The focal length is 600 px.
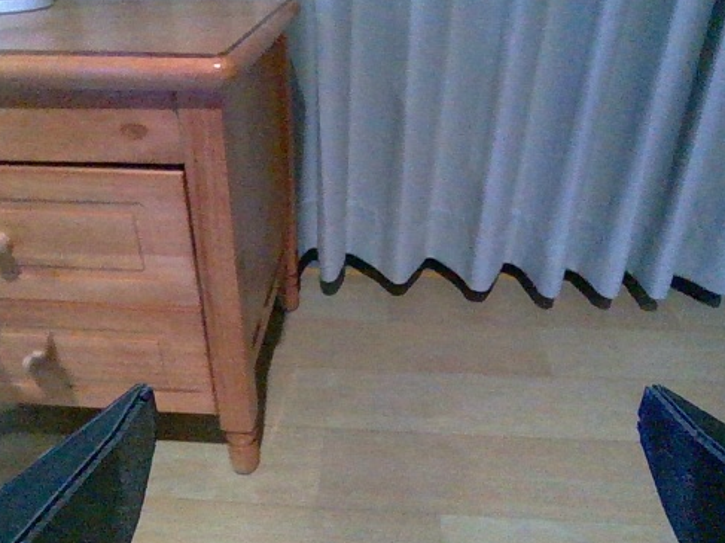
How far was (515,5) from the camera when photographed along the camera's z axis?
0.832m

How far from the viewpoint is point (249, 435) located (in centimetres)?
68.8

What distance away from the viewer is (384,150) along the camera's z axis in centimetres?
98.1

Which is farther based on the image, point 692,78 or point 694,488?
point 692,78

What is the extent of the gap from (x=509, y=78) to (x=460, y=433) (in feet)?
1.707

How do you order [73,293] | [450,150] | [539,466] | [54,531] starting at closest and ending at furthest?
[54,531], [73,293], [539,466], [450,150]

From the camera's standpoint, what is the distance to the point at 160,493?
71.3cm

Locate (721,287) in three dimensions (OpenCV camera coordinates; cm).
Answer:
(63.1, 2.9, 105.2)

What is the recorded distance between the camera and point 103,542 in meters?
0.082

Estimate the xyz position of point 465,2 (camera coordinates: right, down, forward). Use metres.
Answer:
(0.148, -0.390, 0.859)

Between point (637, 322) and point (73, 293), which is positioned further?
point (637, 322)

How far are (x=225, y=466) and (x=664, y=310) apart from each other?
0.809 m

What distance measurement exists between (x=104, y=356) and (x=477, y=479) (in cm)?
46.8

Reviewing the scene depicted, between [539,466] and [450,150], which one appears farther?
[450,150]

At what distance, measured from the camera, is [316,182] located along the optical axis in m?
1.011

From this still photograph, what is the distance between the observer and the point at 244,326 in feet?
2.009

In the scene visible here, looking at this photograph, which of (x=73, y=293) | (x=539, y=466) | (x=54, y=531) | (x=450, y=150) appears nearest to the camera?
(x=54, y=531)

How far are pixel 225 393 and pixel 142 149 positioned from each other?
0.275 metres

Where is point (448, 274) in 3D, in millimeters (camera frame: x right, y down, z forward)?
(169, 6, 1172)

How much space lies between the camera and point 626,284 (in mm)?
1150

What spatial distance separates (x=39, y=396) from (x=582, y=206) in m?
0.870

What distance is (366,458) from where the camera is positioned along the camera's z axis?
0.767 meters

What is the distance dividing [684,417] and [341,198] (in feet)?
3.057
